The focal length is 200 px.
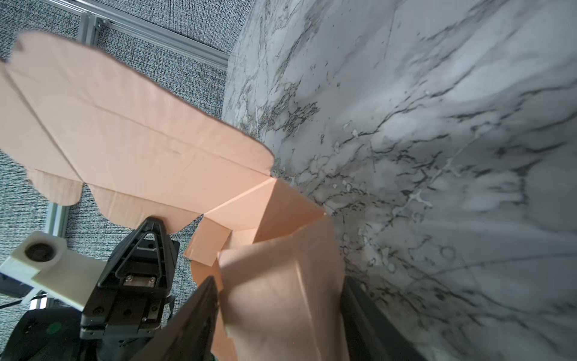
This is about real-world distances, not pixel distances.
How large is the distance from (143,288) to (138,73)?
8.10 inches

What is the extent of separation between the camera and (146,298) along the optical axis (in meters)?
0.21

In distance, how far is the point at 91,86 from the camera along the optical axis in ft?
0.26

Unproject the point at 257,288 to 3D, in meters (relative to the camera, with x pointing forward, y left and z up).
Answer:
(0.083, 0.010, -0.044)

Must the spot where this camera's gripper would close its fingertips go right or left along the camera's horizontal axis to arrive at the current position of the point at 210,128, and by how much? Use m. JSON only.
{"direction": "left", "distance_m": 0.032}

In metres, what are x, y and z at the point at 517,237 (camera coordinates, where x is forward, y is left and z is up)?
(0.072, -0.085, -0.021)

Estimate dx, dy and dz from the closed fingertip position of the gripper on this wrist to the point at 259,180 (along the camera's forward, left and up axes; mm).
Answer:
(30, 14, 47)

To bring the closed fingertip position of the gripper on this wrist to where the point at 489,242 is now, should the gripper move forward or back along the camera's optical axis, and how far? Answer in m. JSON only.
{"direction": "back", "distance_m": 0.017}

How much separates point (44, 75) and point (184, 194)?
0.326 ft

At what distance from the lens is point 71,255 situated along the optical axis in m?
0.21

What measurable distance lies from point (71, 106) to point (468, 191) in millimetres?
176

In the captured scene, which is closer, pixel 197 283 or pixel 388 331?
pixel 388 331

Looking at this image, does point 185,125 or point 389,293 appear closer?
point 185,125

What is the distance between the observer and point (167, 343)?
0.06 meters

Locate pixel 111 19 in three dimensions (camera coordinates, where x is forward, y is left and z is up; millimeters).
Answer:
(586, 494, 423)

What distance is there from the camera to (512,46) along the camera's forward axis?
7.9 cm

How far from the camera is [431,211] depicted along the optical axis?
9.7cm

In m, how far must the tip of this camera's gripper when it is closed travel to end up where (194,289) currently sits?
0.70

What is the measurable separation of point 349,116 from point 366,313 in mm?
123

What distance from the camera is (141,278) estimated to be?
0.20m

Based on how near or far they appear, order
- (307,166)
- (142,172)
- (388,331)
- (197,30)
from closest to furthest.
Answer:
(388,331), (142,172), (307,166), (197,30)

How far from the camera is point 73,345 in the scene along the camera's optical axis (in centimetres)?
21.8

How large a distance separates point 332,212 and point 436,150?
0.264 feet

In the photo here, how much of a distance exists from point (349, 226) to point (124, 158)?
153 mm

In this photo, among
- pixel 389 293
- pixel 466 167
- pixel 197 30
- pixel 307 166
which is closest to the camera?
pixel 466 167

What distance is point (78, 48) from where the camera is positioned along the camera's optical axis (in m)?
0.07
